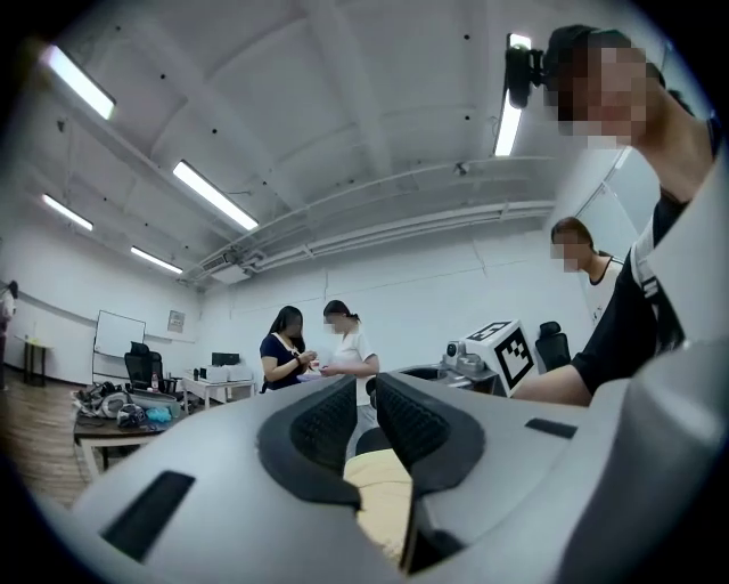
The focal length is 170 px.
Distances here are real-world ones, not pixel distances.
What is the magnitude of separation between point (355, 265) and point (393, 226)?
3.044 feet

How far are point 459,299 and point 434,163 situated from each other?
213.7cm

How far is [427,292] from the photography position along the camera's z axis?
7.649 feet

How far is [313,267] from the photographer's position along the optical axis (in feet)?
10.085

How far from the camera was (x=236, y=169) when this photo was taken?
1849mm

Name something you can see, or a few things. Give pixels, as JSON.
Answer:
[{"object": "cloth", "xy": [381, 495]}]

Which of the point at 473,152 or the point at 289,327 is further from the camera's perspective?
the point at 473,152

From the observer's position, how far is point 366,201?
2.530 m

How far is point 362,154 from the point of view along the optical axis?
82.60 inches

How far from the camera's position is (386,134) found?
1.827 meters

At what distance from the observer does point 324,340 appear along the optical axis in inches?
101.12

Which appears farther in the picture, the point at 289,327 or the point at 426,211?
the point at 426,211

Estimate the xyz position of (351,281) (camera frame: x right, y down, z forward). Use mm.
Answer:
(-193, -161, 2755)

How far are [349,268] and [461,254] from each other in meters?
1.789

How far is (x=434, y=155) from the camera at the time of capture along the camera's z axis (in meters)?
2.115

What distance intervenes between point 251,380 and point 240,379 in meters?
0.236

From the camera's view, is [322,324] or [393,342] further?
[322,324]

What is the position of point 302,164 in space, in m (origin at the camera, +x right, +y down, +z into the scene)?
(-0.891, -1.852, 2.111)
